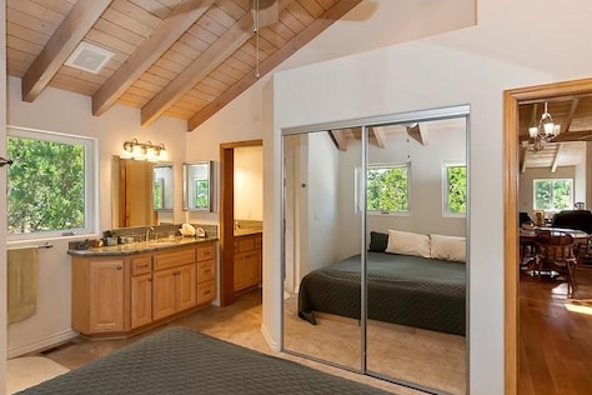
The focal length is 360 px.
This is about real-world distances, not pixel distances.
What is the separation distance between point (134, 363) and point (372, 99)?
239 centimetres

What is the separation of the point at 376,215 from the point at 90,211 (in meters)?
2.92

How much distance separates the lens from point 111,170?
12.5 feet

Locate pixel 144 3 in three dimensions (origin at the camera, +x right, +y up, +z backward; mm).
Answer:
(-1235, 1577, -2782)

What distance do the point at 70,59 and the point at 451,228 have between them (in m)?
3.40

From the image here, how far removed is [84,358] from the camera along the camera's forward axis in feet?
9.98

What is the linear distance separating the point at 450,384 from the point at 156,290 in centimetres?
273

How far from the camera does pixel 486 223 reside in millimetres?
2509

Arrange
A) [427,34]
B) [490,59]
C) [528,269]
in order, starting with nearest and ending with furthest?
[490,59] < [427,34] < [528,269]

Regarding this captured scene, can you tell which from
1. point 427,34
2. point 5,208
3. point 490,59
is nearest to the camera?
point 5,208

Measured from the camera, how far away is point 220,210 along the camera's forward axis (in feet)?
14.8

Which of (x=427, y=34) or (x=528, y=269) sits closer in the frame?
(x=427, y=34)

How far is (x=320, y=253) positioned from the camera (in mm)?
3363

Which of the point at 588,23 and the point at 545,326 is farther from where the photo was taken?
the point at 545,326

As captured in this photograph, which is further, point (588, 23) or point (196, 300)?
point (196, 300)

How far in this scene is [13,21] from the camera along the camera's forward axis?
8.04ft

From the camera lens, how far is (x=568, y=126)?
8.62 metres

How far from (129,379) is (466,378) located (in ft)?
7.26

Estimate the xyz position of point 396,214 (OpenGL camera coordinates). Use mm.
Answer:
(798, -133, -3029)

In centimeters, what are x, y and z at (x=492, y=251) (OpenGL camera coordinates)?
(126, -35, -250)

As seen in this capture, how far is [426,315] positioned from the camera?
309 cm

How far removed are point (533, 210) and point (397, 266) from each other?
1162 cm

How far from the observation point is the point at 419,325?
3.11 meters
